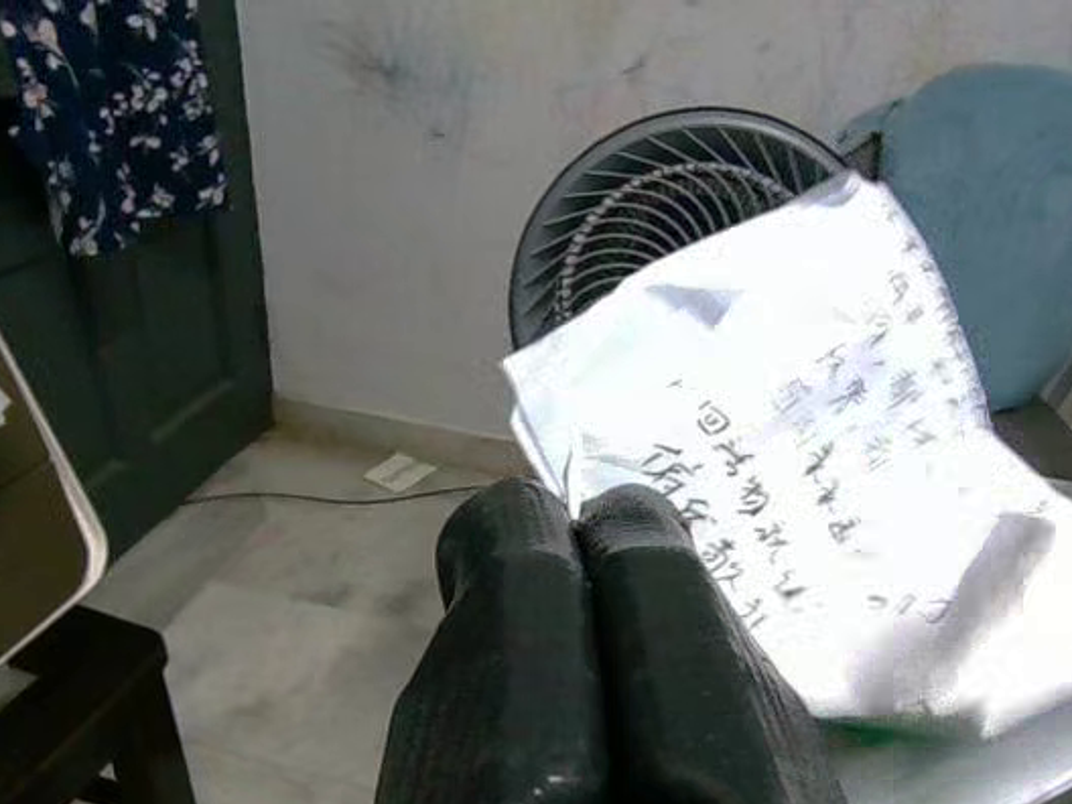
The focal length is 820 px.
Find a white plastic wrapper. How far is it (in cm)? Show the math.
Pixel: (809, 510)
Edges: (654, 262), (1030, 715)
Apparent size = √((1030 - 654)² + (715 - 262)²) = 589 px
Real size ≈ 8.1 cm
Distance = focal length × real size / apparent size = 820 × 8.1 / 589 = 11.3 cm
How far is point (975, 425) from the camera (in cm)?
12.2
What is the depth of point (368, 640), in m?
1.115
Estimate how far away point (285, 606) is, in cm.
116.3
